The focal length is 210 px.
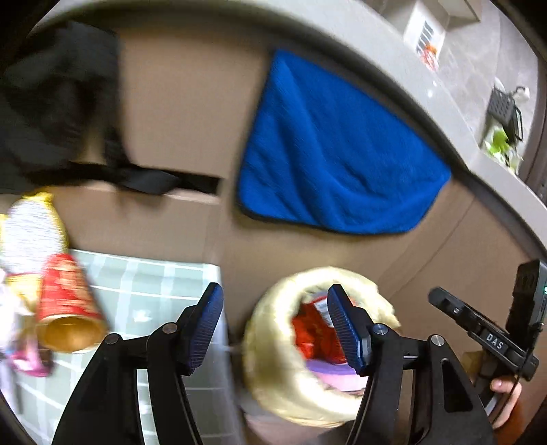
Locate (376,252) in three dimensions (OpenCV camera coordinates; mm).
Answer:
(193, 41, 363)

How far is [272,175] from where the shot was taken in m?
0.19

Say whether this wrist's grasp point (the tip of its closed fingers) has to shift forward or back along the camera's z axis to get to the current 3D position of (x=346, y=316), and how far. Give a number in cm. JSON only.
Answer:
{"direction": "back", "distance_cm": 4.6}

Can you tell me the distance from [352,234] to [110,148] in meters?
0.31

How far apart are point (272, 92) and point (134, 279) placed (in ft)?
0.77

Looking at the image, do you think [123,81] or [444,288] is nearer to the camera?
[123,81]

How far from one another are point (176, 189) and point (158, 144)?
0.05 meters

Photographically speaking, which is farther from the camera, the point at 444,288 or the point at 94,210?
the point at 444,288

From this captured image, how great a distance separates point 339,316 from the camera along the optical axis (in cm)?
9.1

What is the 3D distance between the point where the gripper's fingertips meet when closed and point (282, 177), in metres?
0.11

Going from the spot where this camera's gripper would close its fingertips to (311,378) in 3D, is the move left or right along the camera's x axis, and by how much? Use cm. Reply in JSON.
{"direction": "right", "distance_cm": 3.9}

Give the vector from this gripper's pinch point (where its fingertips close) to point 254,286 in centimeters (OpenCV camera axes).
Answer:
(-3.0, 5.1, 19.0)

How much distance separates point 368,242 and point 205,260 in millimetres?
258

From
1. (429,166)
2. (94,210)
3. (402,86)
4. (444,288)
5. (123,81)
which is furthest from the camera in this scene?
(444,288)

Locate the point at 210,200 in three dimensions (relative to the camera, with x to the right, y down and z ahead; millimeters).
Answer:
(-66, -32, 209)

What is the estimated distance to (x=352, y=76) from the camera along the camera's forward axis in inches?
5.74

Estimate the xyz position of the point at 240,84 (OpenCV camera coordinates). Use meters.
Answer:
(-0.027, -0.119, 0.139)

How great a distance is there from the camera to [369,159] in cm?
20.8

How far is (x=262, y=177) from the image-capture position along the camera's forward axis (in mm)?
192

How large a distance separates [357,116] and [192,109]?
5.95 inches

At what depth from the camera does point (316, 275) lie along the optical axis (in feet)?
1.01

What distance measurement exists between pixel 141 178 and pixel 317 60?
0.19 meters

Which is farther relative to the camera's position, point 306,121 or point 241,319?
point 241,319

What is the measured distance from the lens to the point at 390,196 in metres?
0.26

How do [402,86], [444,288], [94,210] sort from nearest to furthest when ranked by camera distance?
[402,86], [94,210], [444,288]

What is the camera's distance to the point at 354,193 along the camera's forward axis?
0.773 ft

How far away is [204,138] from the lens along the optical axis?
163mm
